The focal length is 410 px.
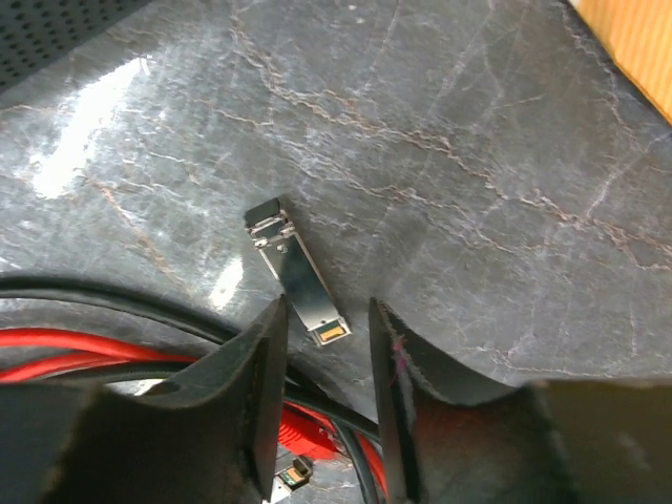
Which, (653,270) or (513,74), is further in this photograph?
(653,270)

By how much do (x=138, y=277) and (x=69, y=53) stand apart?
72mm

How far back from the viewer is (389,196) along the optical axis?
0.140 m

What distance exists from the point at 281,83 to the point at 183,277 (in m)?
0.074

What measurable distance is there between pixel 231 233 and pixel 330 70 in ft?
0.202

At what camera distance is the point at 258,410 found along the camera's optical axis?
0.082 meters

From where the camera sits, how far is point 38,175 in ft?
0.425

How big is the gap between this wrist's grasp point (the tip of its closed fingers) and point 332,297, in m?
0.005

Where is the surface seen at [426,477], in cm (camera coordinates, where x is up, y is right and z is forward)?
(-3.4, 1.4, 6.2)

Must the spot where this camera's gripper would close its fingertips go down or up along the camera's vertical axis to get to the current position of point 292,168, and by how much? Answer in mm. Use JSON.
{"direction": "up", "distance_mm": 48}

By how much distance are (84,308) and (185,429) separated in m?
0.125

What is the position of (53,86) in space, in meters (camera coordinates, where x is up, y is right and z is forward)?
(0.049, -0.083, 0.120)

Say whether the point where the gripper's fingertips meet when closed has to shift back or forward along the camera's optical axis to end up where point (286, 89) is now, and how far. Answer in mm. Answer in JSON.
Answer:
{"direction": "back", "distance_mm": 24}

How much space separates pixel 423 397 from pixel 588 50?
0.407 ft

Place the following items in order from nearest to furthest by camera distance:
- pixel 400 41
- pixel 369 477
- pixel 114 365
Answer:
1. pixel 400 41
2. pixel 114 365
3. pixel 369 477

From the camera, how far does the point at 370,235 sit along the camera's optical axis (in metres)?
0.144

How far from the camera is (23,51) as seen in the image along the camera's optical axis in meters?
0.103

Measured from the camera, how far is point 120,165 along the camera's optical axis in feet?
0.426

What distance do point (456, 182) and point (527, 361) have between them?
8.5cm

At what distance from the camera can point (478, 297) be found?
157 mm

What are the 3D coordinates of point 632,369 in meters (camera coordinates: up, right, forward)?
(-0.050, 0.129, 0.175)

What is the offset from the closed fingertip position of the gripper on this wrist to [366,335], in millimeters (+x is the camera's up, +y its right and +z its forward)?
(-11, 15, 11)

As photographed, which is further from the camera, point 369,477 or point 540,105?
point 369,477

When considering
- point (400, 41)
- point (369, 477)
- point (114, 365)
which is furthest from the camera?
point (369, 477)

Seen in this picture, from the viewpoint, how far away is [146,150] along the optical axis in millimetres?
129

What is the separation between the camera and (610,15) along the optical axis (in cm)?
11.4
